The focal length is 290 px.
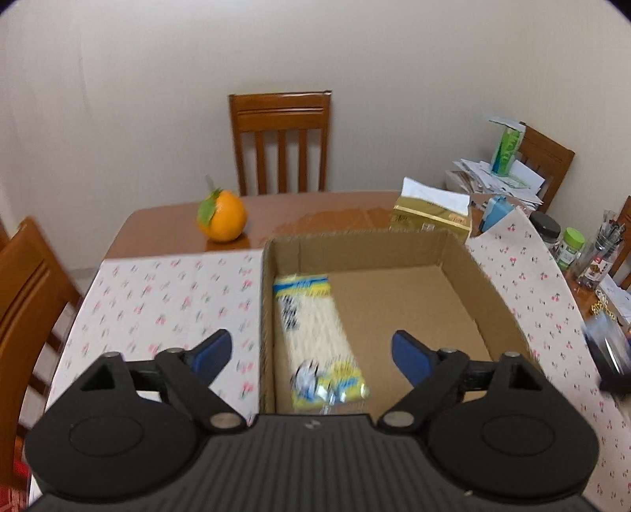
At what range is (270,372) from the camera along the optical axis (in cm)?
23.3

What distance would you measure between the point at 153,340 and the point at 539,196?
1.485 meters

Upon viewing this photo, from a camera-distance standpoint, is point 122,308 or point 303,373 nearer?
point 303,373

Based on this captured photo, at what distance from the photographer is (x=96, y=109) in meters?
0.855

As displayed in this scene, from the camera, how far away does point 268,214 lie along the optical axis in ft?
1.739

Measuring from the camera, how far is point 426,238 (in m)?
0.382

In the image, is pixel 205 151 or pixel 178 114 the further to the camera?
pixel 205 151

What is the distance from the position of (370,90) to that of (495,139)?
0.730 m

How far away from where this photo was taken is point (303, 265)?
382 millimetres

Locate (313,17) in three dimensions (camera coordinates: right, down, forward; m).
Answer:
(0.006, -0.922, 0.808)

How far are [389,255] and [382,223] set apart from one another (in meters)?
0.143

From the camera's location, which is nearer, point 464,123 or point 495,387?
point 495,387

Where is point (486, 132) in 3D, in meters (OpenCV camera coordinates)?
(0.876, -0.662, 1.174)

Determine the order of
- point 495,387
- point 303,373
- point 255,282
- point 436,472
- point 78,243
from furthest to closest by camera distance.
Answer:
point 78,243 > point 255,282 > point 303,373 > point 495,387 > point 436,472

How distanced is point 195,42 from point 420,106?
0.961 m

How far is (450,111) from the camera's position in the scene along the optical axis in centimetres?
110.1

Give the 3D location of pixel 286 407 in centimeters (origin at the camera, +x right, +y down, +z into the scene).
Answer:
(-2.2, 12.5, 23.5)

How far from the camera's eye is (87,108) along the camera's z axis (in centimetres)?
83.9

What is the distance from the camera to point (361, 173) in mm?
1273

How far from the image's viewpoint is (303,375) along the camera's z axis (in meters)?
0.254

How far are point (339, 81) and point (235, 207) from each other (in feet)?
2.859

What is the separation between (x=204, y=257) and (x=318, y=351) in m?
0.247

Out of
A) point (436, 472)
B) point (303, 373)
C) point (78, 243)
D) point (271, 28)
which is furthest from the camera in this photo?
point (78, 243)
